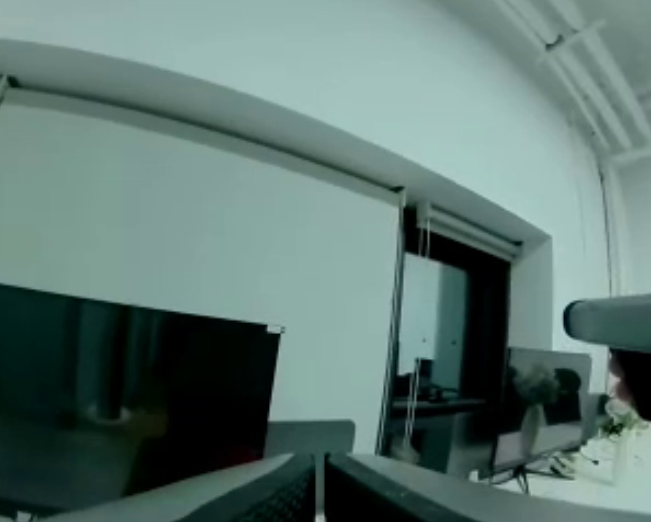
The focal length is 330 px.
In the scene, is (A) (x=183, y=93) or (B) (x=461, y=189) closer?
(A) (x=183, y=93)

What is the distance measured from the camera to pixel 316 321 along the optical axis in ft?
3.273

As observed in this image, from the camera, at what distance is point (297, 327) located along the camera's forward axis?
96.3 cm

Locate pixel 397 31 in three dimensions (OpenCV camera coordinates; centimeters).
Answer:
(29.5, -93.7, 121.3)

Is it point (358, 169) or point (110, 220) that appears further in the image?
point (358, 169)

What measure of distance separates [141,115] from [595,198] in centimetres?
278.4

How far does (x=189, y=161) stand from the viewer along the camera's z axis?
887 mm

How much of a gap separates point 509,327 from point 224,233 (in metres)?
1.511

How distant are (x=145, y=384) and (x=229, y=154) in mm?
713

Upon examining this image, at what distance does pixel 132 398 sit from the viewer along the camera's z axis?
17.19 inches

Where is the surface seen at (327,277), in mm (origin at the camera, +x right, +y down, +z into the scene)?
(7, 51, 1040)

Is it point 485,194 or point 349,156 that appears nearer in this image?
point 349,156

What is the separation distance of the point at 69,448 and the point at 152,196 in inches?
25.26

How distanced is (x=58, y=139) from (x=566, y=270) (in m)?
2.229

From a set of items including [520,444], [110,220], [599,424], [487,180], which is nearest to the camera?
[110,220]

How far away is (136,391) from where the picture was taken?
1.444 ft

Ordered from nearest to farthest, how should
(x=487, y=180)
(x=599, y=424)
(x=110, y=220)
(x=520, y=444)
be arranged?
(x=110, y=220), (x=520, y=444), (x=487, y=180), (x=599, y=424)

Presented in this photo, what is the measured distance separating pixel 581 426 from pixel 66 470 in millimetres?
1689

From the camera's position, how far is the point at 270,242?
96.7cm

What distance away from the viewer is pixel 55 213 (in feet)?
2.287

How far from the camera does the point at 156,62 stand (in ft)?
2.371

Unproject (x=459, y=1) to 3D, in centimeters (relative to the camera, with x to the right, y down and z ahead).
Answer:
(74.6, -146.8, 156.2)

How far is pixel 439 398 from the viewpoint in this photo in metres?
1.366
